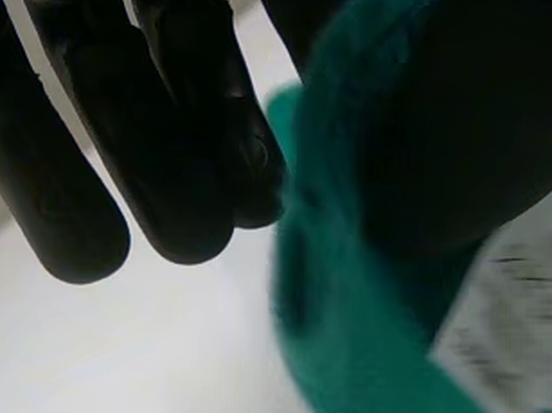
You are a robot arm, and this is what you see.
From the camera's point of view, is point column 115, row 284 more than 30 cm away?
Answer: yes
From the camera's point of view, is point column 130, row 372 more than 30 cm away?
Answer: yes
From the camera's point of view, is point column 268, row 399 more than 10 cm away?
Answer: yes
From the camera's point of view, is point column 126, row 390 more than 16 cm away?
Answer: yes
